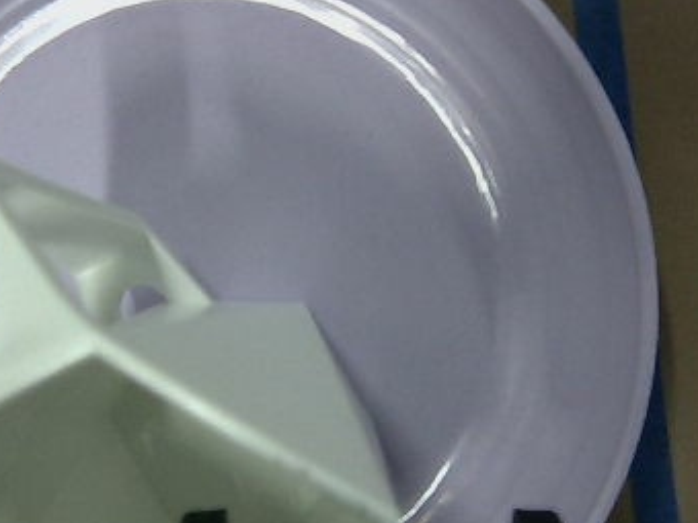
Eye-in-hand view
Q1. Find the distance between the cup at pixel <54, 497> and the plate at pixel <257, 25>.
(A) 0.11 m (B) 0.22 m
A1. A

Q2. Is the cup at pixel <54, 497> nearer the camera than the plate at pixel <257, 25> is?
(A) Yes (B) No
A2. A

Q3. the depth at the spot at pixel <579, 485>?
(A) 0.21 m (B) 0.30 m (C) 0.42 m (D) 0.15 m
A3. A

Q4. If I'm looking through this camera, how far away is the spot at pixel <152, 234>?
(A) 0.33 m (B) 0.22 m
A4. B

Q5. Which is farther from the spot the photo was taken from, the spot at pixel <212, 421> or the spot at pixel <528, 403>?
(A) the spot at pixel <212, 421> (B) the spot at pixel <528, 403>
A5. B

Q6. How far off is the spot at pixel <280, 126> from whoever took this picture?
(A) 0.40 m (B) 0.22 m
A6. B

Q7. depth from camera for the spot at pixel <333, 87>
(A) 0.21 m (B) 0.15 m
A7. A

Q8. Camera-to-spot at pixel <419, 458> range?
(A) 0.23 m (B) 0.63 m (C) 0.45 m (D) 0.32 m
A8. A

